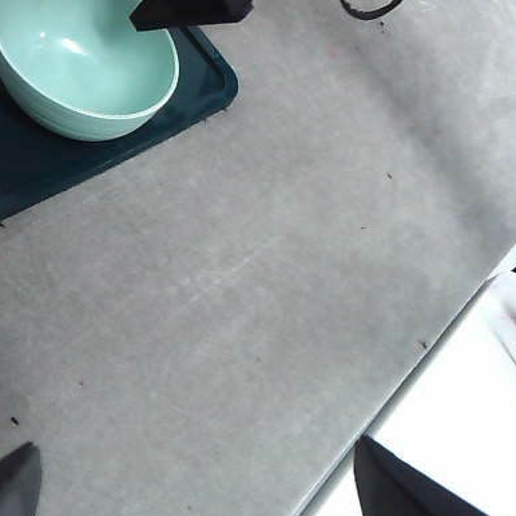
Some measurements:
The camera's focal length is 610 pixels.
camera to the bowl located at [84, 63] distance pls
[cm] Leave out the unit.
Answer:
44.1
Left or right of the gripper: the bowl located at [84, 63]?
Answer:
left
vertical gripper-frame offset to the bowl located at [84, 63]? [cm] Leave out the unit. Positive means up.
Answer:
8.5
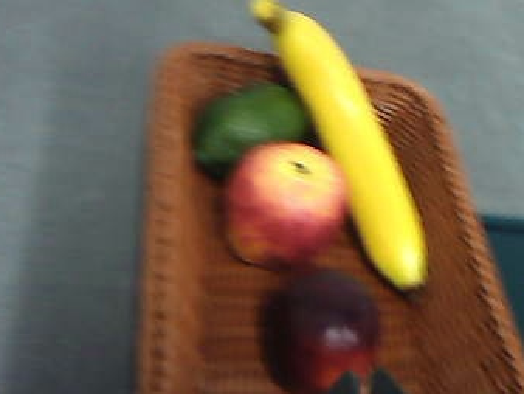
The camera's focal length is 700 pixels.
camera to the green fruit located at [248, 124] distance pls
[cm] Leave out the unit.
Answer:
42.5
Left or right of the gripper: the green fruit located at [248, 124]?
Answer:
left
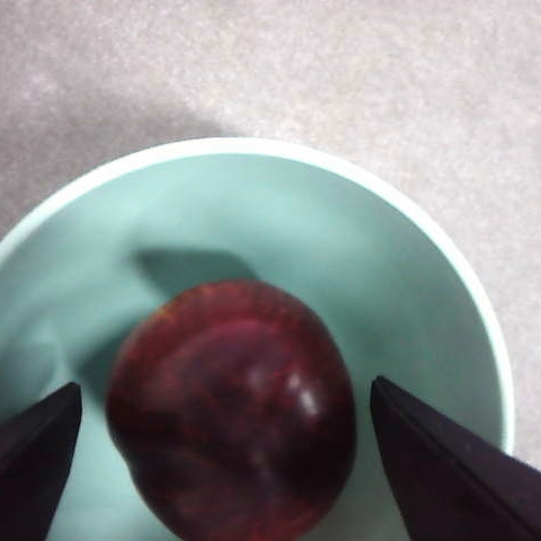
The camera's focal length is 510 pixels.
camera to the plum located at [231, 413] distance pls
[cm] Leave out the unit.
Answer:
10.5
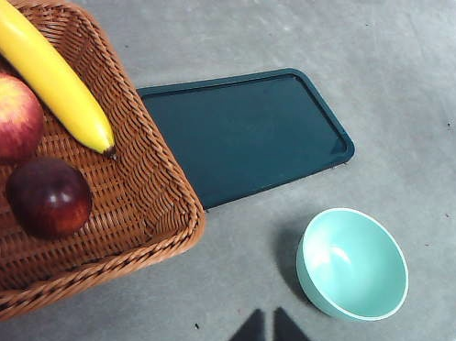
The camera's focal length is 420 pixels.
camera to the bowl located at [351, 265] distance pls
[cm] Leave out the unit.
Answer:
47.2
